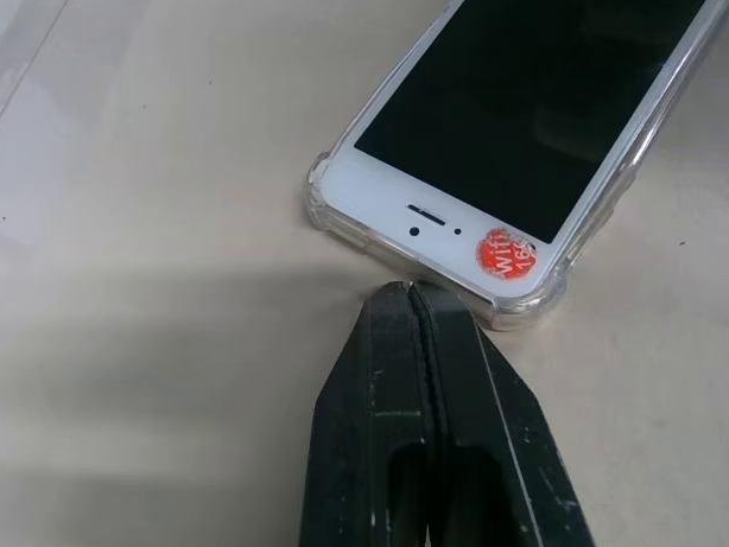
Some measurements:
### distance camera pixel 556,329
approximately 9.5 centimetres

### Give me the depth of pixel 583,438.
approximately 8.7 centimetres

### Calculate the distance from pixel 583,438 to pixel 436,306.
approximately 3.9 centimetres

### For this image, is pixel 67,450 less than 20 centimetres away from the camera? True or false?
true

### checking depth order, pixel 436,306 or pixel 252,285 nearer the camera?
pixel 436,306

